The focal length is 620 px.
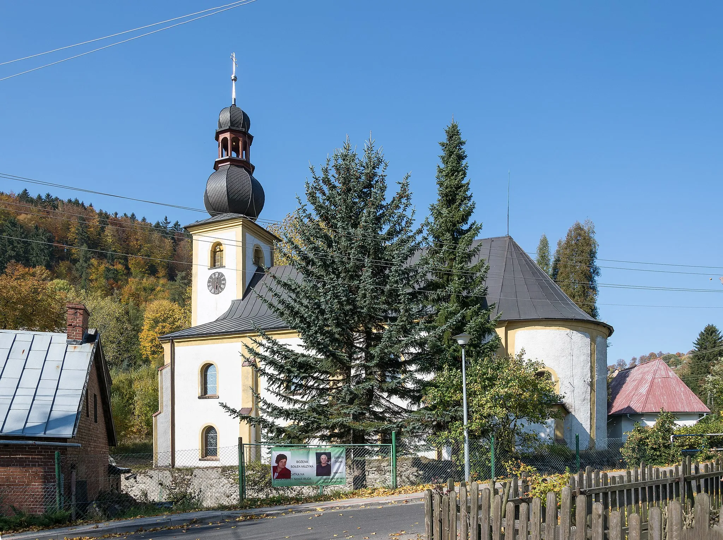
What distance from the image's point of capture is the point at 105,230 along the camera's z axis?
7450cm

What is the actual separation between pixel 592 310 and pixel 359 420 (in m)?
33.2

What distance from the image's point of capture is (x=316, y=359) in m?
18.0

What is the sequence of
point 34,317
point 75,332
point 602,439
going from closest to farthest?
point 75,332, point 602,439, point 34,317

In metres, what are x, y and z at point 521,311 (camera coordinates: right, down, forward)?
(6.55, 1.70, 25.30)

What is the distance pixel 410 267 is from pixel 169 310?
151 feet

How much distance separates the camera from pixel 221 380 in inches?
1158

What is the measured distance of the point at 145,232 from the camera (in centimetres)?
7669

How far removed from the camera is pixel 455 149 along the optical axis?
2159 centimetres

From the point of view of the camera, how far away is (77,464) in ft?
47.3

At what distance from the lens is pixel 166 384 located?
30.3m

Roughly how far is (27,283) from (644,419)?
38242 mm

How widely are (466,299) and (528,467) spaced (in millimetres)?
10296

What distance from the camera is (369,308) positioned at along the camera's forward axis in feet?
57.3

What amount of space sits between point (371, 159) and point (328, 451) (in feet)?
29.1

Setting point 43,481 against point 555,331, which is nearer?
point 43,481

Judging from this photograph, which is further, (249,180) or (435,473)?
(249,180)

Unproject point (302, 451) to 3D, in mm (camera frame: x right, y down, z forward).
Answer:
(-1424, 4373, 14875)

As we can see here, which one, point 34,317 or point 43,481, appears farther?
point 34,317

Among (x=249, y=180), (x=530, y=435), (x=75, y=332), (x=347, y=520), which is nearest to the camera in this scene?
(x=347, y=520)

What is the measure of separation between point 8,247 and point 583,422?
192 feet

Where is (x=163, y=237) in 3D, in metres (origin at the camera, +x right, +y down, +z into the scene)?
(-25.52, -4.21, 79.69)

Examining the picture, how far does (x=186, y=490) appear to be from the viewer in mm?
22984
